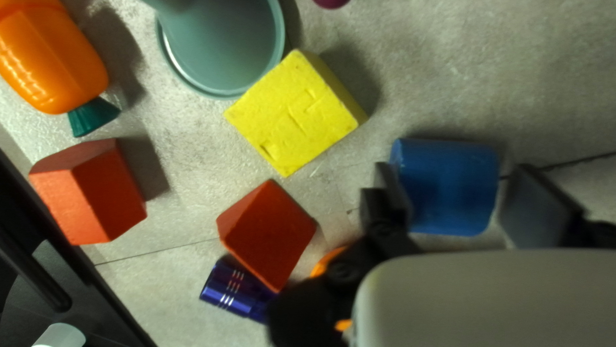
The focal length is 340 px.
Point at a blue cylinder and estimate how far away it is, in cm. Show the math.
Location: (446, 169)
Endpoints: (440, 234), (445, 141)
Apparent size = sqrt((445 - 440)^2 + (234 - 141)^2) = 93 px
Physical size: about 4.0 cm
Depth = focal length * physical size / apparent size = 340 * 4.0 / 93 = 14.6 cm
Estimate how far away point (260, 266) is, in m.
0.165
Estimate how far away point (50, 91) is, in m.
0.133
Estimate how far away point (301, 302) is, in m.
0.097
